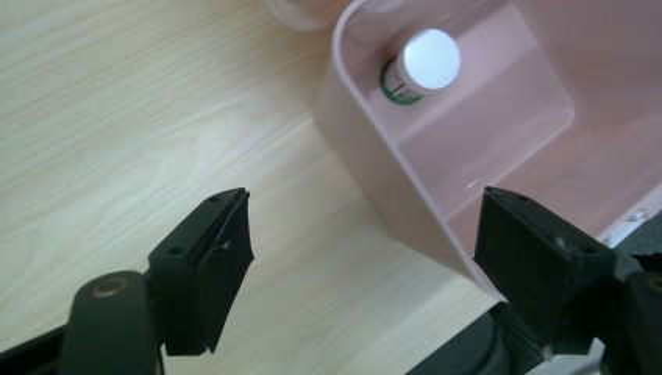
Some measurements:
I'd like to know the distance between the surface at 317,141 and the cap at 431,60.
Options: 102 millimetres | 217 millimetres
102 millimetres
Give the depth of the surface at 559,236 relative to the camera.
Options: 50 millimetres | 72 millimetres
72 millimetres
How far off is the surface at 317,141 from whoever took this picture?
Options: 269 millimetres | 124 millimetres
269 millimetres
